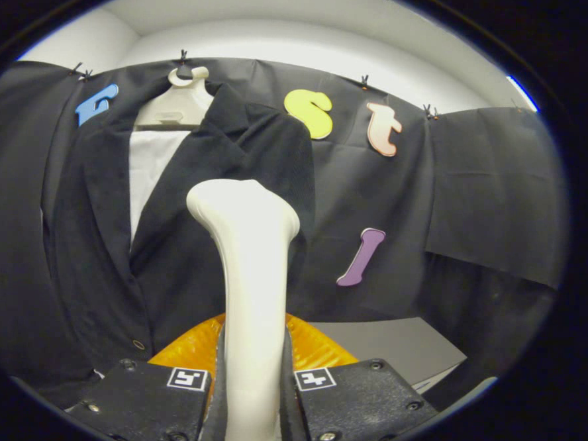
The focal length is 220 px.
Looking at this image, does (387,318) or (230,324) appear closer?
(230,324)

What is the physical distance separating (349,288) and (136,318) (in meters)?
0.813

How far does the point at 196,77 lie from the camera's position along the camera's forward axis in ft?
0.800

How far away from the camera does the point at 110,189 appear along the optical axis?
0.197m

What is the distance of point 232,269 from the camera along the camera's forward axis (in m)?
0.112

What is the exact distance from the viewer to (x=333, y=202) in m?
0.740

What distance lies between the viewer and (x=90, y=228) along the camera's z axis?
7.53 inches

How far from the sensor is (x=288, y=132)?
0.890 ft

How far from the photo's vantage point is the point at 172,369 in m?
0.054

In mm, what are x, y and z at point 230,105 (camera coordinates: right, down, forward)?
(-75, -177, 242)

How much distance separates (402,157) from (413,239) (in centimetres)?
40.0

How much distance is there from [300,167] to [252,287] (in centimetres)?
21.1

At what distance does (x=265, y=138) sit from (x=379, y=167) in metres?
0.650

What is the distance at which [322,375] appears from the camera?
6.3 centimetres

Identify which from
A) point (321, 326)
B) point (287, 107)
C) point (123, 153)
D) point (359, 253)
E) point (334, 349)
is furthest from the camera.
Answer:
point (359, 253)

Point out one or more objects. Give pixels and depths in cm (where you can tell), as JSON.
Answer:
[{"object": "black jacket", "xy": [171, 239], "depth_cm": 21.9}, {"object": "cream-white garment steamer", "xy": [251, 279], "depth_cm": 10.9}, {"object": "white shirt", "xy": [147, 166], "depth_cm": 21.1}, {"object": "black cloth wall", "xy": [490, 187]}, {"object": "cream hanger", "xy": [178, 102]}]

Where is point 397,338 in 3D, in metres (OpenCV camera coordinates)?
(0.310, 0.360, 0.471)

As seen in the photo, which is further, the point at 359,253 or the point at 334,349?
the point at 359,253
